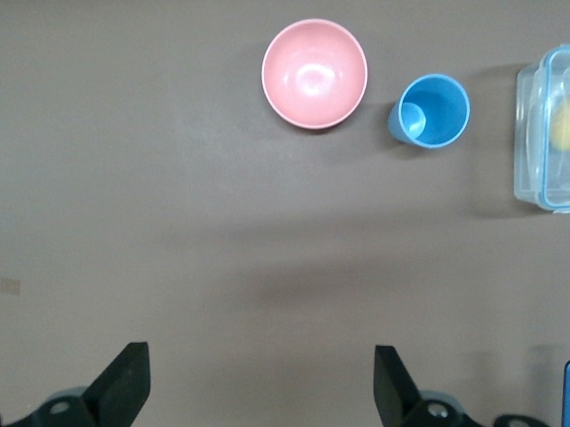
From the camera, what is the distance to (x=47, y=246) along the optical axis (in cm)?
57.0

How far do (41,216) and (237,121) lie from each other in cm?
32.3

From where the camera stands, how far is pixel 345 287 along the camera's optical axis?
573 millimetres

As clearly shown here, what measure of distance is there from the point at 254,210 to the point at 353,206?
145mm

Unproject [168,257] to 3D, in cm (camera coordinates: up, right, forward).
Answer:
(-6.5, -17.3, 57.0)

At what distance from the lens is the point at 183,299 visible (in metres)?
0.577

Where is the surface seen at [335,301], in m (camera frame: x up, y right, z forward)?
(-0.133, 0.077, 0.576)

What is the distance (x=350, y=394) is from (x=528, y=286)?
31.9 centimetres

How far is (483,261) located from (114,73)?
1.980ft

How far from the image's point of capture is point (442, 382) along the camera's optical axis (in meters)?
0.589

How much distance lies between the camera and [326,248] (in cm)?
56.7

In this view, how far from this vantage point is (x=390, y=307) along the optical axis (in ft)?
1.890

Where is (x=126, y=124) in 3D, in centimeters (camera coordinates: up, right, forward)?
(12.8, -22.7, 54.9)

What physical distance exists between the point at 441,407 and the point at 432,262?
1.635 ft

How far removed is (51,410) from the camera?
0.103m

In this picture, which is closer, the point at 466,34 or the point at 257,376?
the point at 466,34

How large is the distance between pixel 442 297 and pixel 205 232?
0.369 m

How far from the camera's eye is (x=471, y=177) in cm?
55.4

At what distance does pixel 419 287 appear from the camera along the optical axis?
0.572m

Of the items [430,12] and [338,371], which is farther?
[338,371]
